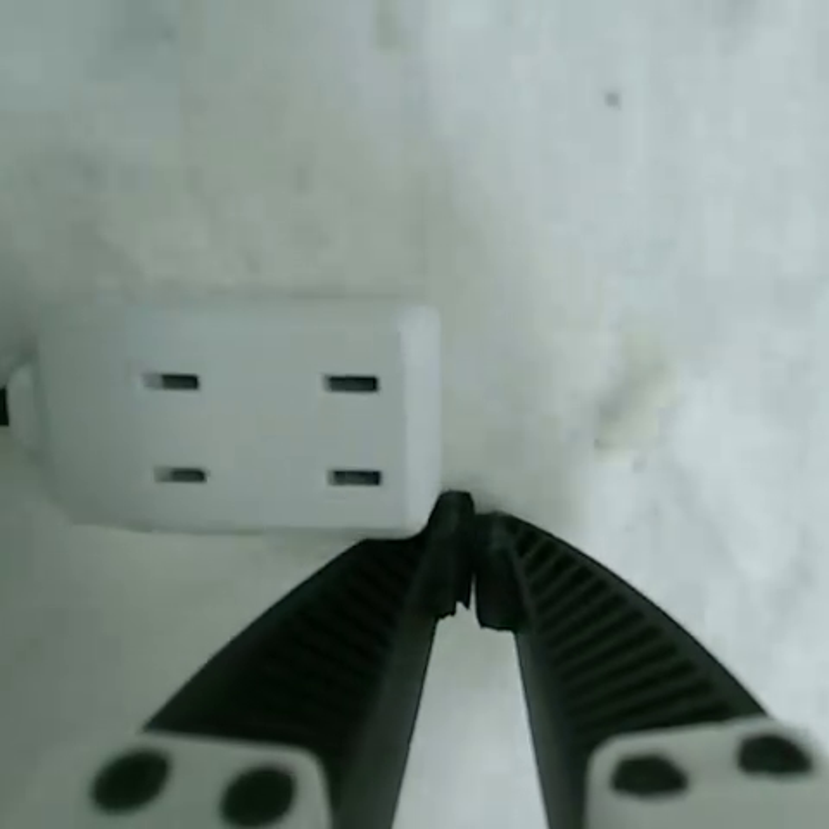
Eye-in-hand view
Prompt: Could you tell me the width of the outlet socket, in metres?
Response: ~0.037 meters

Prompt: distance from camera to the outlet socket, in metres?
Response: ~0.120 meters

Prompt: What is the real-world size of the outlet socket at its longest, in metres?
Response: ~0.068 meters

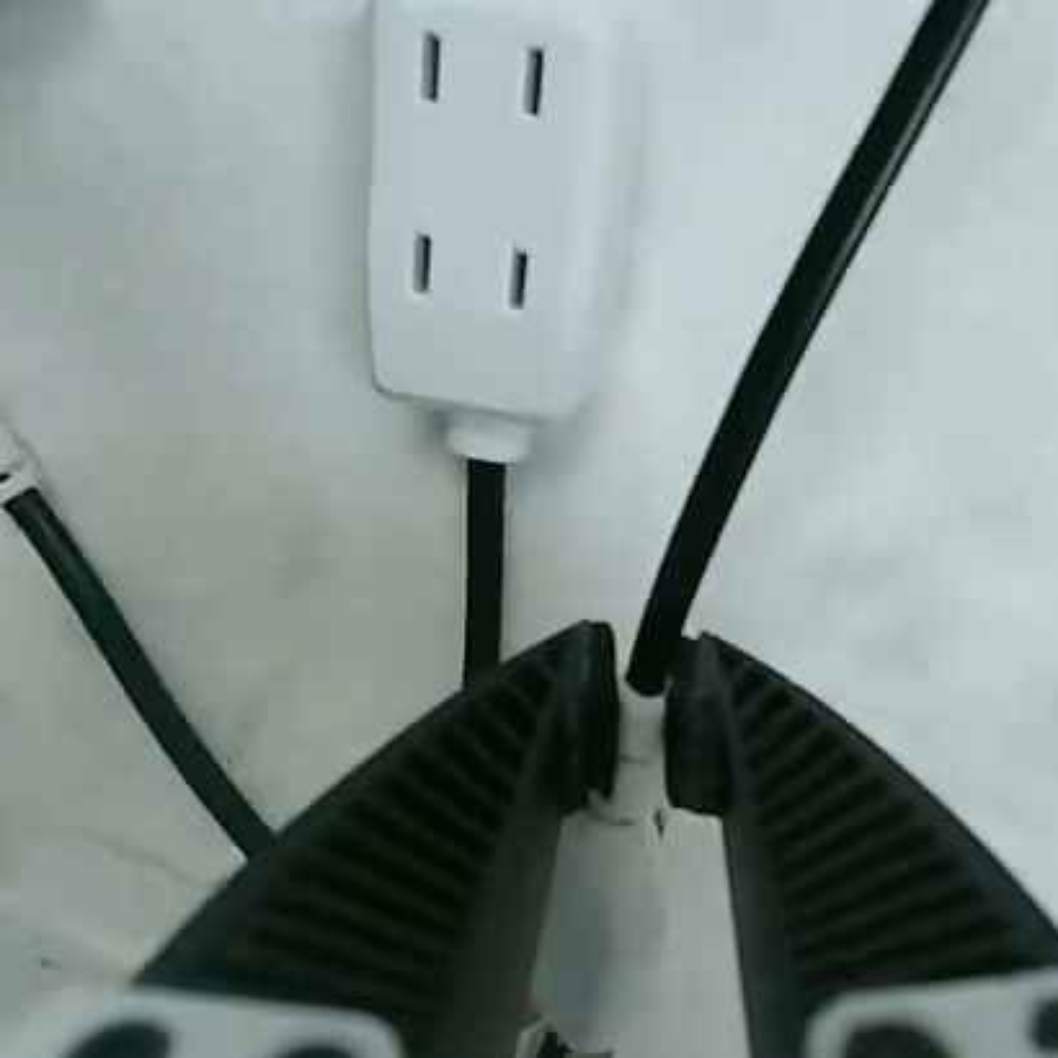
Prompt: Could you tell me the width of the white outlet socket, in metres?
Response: ~0.034 meters

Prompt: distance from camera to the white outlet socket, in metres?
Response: ~0.150 meters

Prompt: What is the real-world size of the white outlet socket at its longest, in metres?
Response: ~0.059 meters

